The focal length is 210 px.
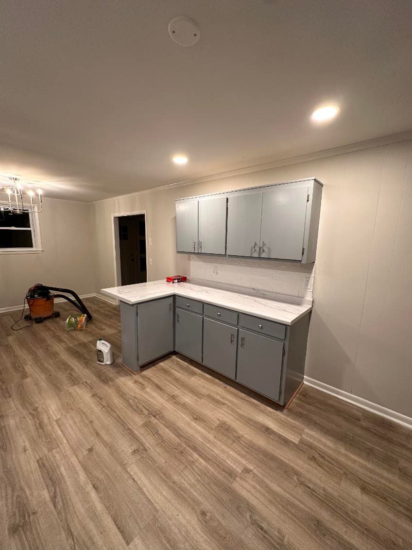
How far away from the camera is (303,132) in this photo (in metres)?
1.78

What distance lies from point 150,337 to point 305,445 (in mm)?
1858

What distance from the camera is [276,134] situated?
1826 mm

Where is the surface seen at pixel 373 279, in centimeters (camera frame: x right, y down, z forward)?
(158, 5, 200)

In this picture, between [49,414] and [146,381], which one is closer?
[49,414]

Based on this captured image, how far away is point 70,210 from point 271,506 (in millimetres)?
6243

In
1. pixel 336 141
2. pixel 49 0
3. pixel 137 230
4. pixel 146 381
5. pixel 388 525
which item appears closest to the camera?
pixel 49 0

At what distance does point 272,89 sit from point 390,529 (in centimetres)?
270

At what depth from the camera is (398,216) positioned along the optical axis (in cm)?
184

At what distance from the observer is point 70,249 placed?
17.6ft

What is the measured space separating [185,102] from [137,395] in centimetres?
263

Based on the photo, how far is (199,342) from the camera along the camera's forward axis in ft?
8.63

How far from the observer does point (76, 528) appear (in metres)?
1.19

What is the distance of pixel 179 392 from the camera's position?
229cm

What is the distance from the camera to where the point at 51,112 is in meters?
1.59

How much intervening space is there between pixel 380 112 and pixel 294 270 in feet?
4.78

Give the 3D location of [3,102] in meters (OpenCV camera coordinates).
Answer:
(-1.40, -1.19, 1.47)

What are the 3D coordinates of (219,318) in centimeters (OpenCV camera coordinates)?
(15, 49, 241)

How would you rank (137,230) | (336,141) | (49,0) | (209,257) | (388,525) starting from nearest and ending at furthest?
(49,0) → (388,525) → (336,141) → (209,257) → (137,230)

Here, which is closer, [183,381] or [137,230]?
[183,381]

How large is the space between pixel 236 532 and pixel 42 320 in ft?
14.6

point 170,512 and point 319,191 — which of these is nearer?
point 170,512

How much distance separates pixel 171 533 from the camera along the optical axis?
1.19 meters
